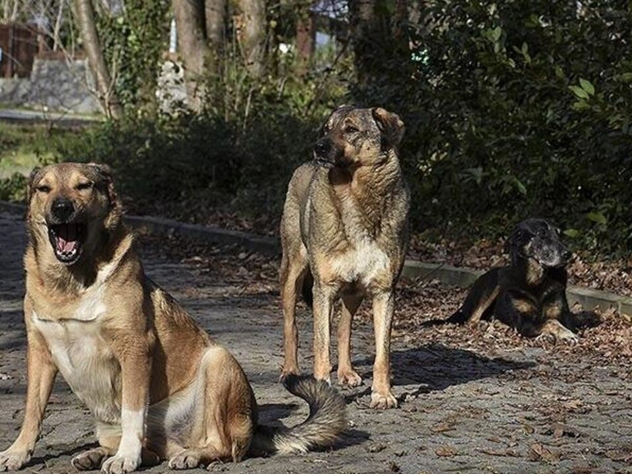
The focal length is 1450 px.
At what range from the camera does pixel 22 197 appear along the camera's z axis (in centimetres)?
2216

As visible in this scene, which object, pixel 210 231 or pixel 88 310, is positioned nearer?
pixel 88 310

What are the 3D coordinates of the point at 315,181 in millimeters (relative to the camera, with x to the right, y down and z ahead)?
(-2, -328, 8559)

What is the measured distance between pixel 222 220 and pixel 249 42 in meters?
4.50

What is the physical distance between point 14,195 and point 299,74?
4814 millimetres

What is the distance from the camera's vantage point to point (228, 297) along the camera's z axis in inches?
522

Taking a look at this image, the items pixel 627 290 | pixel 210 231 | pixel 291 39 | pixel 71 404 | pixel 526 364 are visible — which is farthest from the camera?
pixel 291 39

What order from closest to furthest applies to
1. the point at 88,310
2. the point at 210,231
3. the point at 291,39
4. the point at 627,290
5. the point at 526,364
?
the point at 88,310 → the point at 526,364 → the point at 627,290 → the point at 210,231 → the point at 291,39

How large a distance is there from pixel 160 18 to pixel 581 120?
52.9 feet

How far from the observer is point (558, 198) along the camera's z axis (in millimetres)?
14773

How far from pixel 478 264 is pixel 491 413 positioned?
6.17 m

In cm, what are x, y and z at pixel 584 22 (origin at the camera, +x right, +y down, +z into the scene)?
(258, -206, 1406)

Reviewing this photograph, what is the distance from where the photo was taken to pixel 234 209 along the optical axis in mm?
18554

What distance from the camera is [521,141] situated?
14306mm

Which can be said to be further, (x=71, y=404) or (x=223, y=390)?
(x=71, y=404)

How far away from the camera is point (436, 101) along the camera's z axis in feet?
50.6

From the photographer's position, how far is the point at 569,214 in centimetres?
1440

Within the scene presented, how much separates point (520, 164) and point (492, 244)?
93 centimetres

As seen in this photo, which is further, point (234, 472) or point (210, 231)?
point (210, 231)

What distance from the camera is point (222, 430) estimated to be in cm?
652

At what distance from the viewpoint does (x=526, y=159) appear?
14394mm

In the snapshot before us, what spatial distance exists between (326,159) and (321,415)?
1.81 m

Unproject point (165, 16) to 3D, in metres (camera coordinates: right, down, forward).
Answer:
(-2.96, -4.34, 28.48)
